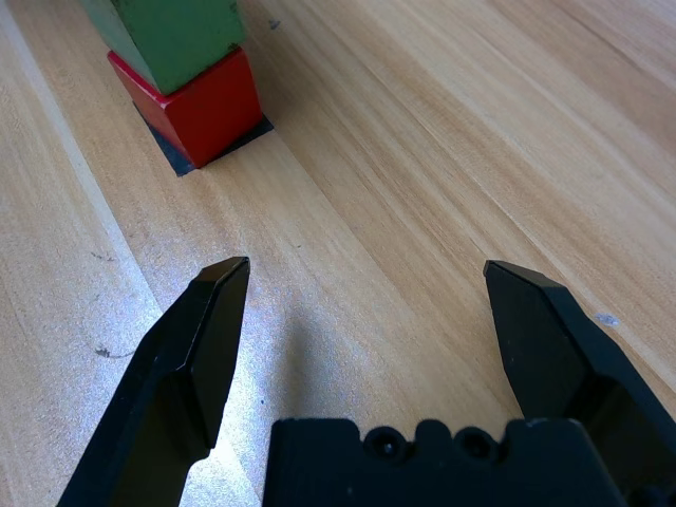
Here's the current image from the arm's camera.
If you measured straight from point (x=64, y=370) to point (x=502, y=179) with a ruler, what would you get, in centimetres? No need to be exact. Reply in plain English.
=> The real-world distance between point (x=64, y=370) and point (x=502, y=179) is approximately 19 cm.
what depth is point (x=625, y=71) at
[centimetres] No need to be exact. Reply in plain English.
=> Measured from the camera, point (x=625, y=71) is 20 cm away.
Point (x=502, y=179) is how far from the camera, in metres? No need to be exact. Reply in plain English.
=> The distance between the lens and point (x=502, y=179) is 0.18 m.
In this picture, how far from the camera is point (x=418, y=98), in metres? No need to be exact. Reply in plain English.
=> The distance from the camera to point (x=418, y=98) is 0.20 m.
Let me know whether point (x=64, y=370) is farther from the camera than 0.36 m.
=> no
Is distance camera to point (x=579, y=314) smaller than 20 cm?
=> yes
